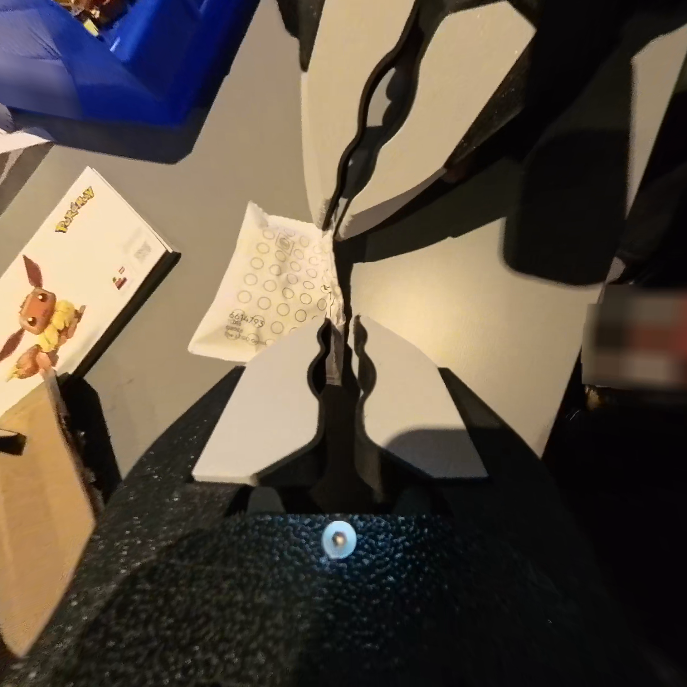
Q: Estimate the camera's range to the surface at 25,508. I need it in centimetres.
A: Around 18.6cm.
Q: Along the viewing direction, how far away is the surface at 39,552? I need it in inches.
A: Around 7.1in.
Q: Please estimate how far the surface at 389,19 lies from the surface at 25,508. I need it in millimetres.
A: The distance is about 319mm.
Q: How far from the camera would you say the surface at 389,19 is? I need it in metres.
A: Approximately 0.091m.
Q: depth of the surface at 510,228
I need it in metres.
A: Estimated at 0.138m.
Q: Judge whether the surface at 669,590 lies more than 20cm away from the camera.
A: no
